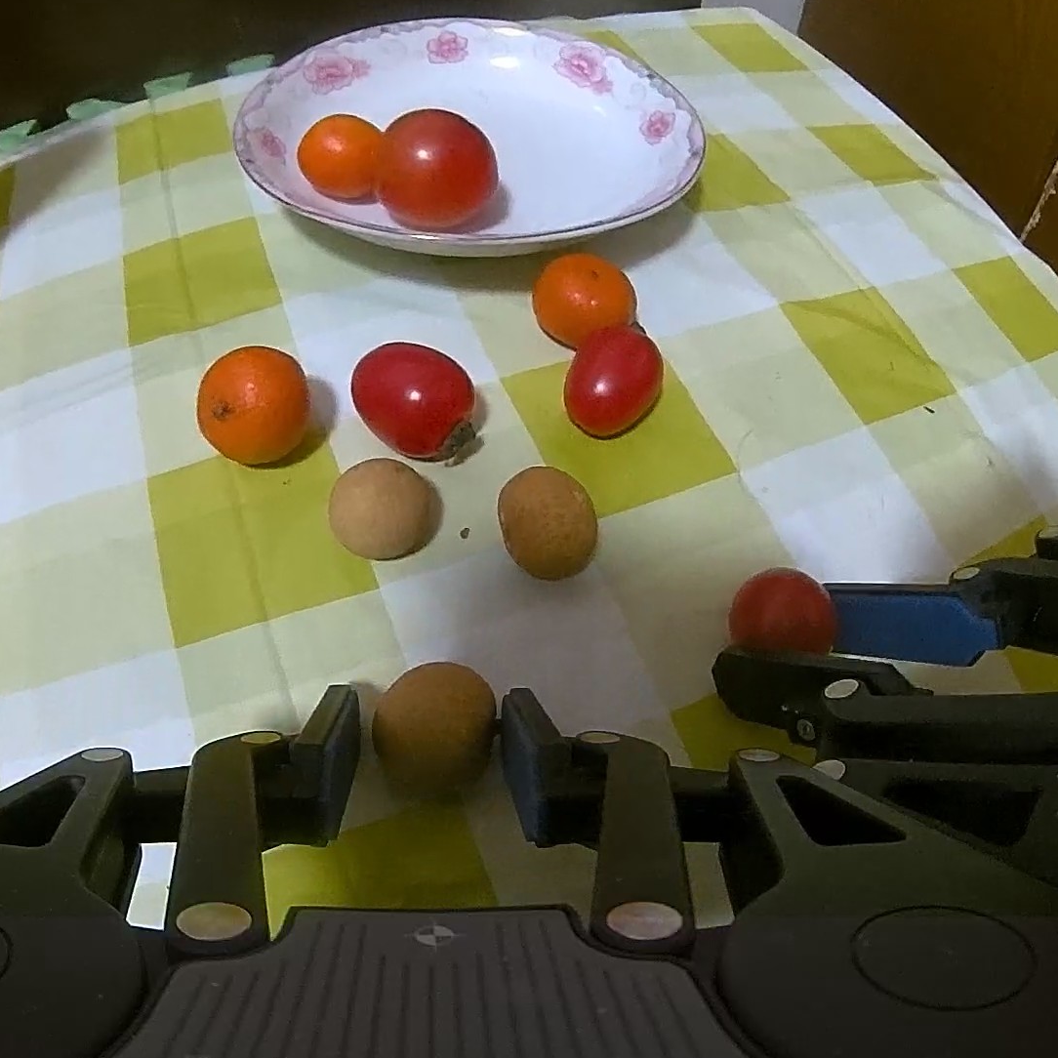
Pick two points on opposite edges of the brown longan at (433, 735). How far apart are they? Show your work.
True size: about 2.9 cm
Opposite edges: (431, 796), (437, 662)
Size in the image = sqrt((437 - 431)^2 + (796 - 662)^2) = 134 px
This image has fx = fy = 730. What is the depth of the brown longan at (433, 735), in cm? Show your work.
Depth = focal length * true size / size in the image = 730 * 2.9 / 134 = 15.8 cm
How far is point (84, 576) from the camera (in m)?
0.189
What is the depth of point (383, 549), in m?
0.184
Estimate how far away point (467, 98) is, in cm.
29.6
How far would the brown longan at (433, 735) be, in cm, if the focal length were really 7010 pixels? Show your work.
Depth = focal length * true size / size in the image = 7010 * 2.9 / 134 = 151.7 cm
